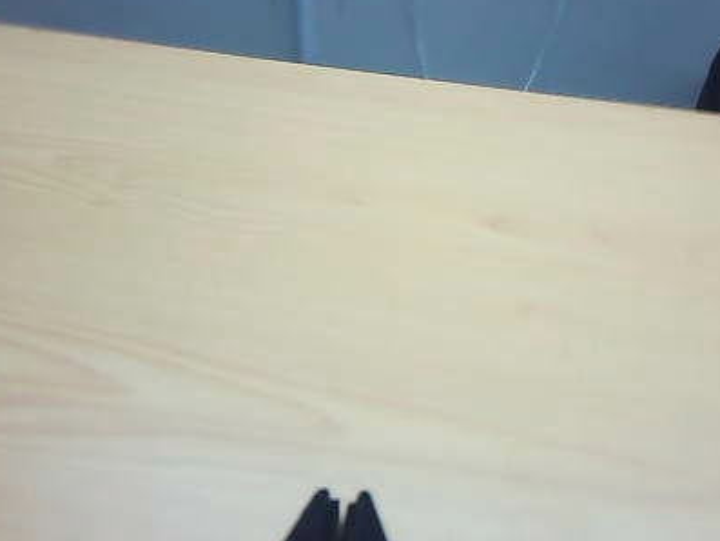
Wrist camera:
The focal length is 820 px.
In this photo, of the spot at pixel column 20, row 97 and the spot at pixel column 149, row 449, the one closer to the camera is the spot at pixel column 149, row 449.
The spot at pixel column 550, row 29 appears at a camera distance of 189.1 cm.
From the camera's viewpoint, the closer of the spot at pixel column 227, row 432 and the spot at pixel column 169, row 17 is the spot at pixel column 227, row 432.
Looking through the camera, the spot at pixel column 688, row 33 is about 180.9 cm away.
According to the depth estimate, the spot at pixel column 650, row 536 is 36.2 cm from the camera.
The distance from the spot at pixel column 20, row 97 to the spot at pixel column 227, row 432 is 39.1 cm.
